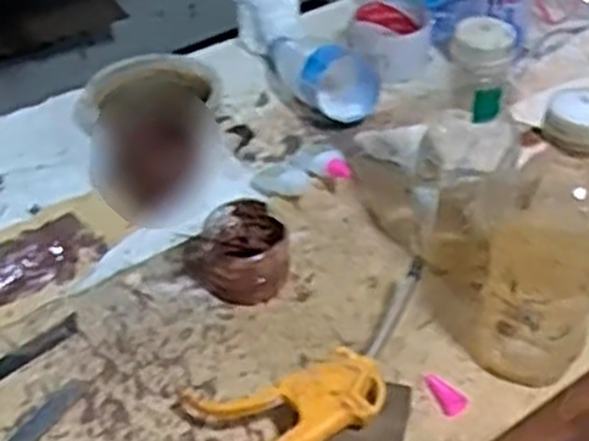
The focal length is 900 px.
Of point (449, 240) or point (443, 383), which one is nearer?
point (443, 383)

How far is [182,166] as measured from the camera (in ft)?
2.763

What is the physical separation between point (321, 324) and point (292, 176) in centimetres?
16.0

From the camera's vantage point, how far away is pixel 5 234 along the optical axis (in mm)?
759

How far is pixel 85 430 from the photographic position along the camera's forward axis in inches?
23.44

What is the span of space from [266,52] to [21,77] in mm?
838

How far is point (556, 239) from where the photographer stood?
537 millimetres

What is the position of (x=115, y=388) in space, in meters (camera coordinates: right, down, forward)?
(-0.124, 0.116, 0.623)

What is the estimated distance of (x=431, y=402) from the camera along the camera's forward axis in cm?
60.3

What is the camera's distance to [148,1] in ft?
5.956

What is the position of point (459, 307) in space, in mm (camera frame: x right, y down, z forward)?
(123, 65, 668)

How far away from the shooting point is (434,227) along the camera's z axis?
0.691 meters

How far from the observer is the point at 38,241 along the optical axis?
75.0 cm

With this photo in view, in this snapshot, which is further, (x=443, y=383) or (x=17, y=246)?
(x=17, y=246)

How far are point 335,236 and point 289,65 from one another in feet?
0.764

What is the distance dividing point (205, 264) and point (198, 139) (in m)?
0.191

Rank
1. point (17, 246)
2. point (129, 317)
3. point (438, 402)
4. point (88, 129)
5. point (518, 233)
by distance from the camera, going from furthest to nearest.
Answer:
point (88, 129)
point (17, 246)
point (129, 317)
point (438, 402)
point (518, 233)

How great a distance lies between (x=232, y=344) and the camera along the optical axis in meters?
0.649

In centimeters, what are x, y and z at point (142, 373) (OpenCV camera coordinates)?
(-10.7, 10.7, 63.1)

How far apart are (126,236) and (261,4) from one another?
1.104 ft

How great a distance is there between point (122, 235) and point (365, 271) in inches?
7.87

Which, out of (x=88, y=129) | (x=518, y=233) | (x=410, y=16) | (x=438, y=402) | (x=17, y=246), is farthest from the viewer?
(x=410, y=16)
